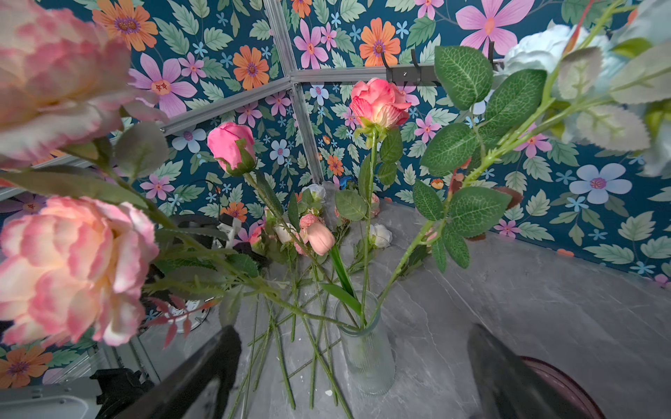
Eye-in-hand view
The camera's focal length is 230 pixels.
The stem at <374, 134>, relative to the gripper: left side or right side?
right
Along the approach direction, how far is the stem at <374, 134> past the fingertips in inches? A rough figure will do.
10
